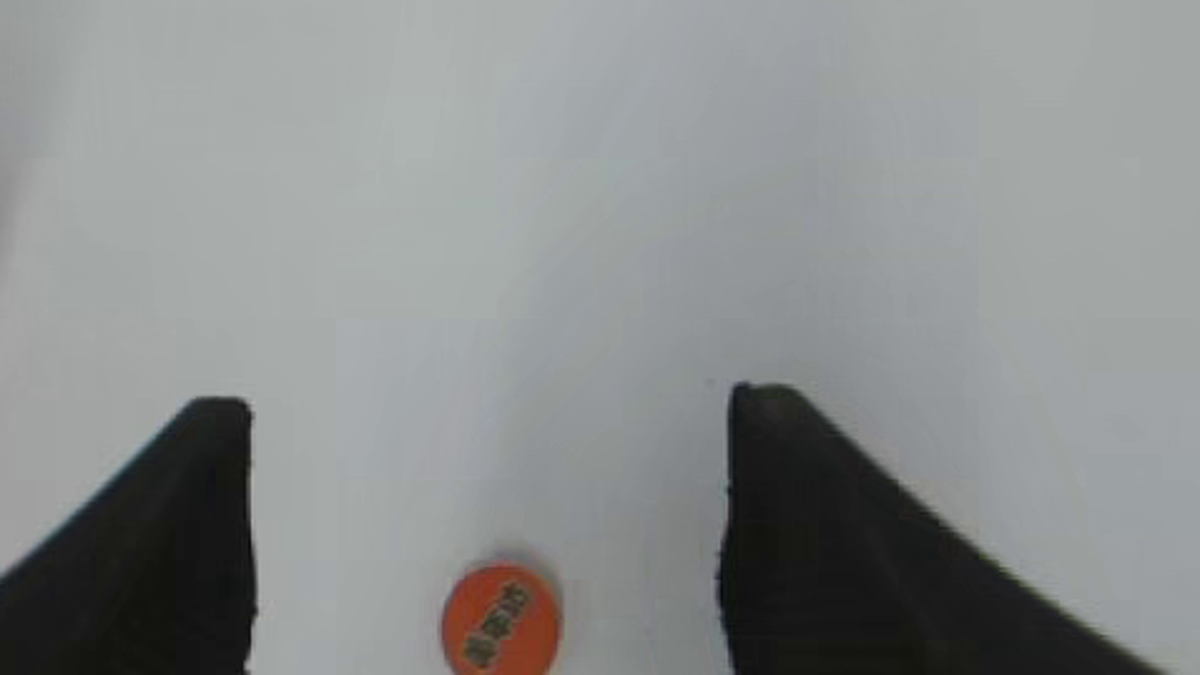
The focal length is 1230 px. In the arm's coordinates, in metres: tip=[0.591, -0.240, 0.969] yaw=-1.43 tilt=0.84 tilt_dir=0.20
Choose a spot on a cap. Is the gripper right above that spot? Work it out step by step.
Cap: at (498, 626)
Spot straight below the gripper: (526, 657)
Offset right in the image ~ -0.006 m
Offset up in the image ~ 0.007 m
Image right, in the arm's axes = (cos(yaw), sin(yaw)) = (cos(-1.43), sin(-1.43)) = (0.140, -0.990)
Image up, in the arm's axes = (-sin(yaw), cos(yaw)) = (0.990, 0.140)
Move = offset right * image right + offset up * image up = -0.006 * (0.140, -0.990) + 0.007 * (0.990, 0.140) = (0.006, 0.007) m
Target = tip + move = (0.591, -0.240) + (0.006, 0.007) = (0.597, -0.233) m
Length of the move = sqrt(0.006**2 + 0.007**2) = 0.009 m
Lined up (within 0.02 m)? 0.009 < 0.02, so yes
